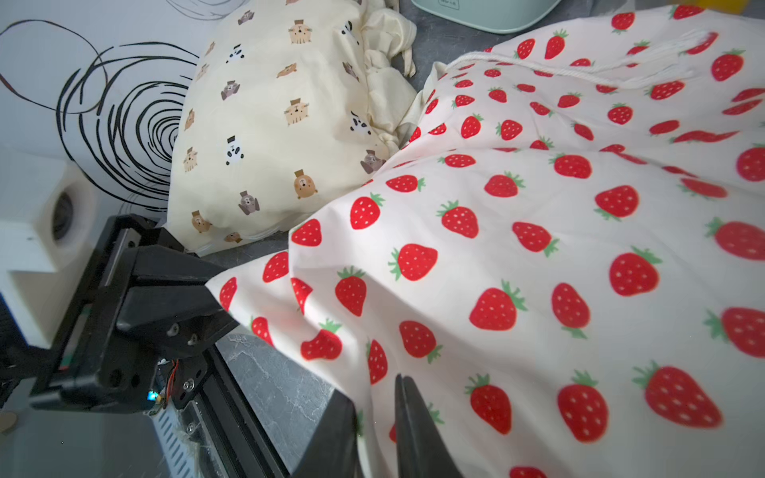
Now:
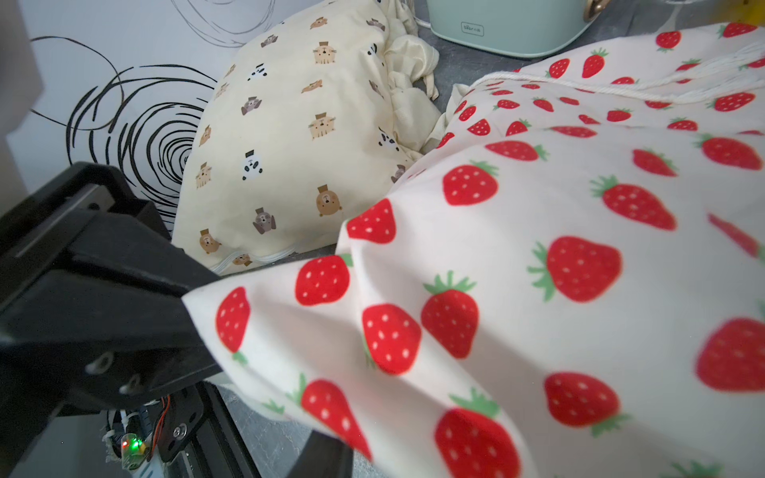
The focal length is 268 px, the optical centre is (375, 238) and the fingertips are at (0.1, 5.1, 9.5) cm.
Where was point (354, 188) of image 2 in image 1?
[327, 173]
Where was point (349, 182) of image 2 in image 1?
[322, 167]
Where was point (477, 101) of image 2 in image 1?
[440, 94]
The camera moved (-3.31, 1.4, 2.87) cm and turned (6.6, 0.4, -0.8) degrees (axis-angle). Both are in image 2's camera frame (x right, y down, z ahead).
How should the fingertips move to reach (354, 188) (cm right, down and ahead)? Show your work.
In image 1: (327, 173)
Lens distortion: small
With the camera's turn undone = (327, 173) rotated by (-6.6, -0.4, 0.8) degrees = (327, 204)
Disparity in x = 327 − 354 = -27 px
Pixels from centre = 327 − 375 = -48 px
Depth = (focal length × move right − pixels from centre × move ahead) ÷ disparity = (268 × (-3.31) − (-48) × 2.87) ÷ (-27) = (-887.08 − (-137.76)) ÷ (-27) = -749.32 ÷ (-27) = 27.8 cm
Right of the camera ≈ -2.2 cm
Down from the camera ≈ -4.8 cm
Offset = (right, down, depth) − fingertips = (-2.2, -4.8, 27.8) − (0.1, 5.1, 9.5) = (-2.3, -9.9, 18.3) cm
Between the fingers? no
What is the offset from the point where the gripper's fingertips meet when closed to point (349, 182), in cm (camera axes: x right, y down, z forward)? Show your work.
In image 1: (322, 167)
Lens distortion: small
With the camera's turn undone = (322, 167) rotated by (-6.6, -0.4, 0.8) degrees = (322, 198)
Disparity in x = 322 − 349 = -27 px
Pixels from centre = 322 − 375 = -53 px
Depth = (focal length × move right − pixels from centre × move ahead) ÷ disparity = (268 × (-3.31) − (-53) × 2.87) ÷ (-27) = (-887.08 − (-152.11)) ÷ (-27) = -734.97 ÷ (-27) = 27.2 cm
Right of the camera ≈ -2.7 cm
Down from the camera ≈ -5.3 cm
Offset = (right, down, depth) − fingertips = (-2.7, -5.3, 27.2) − (0.1, 5.1, 9.5) = (-2.8, -10.4, 17.7) cm
Between the fingers? no
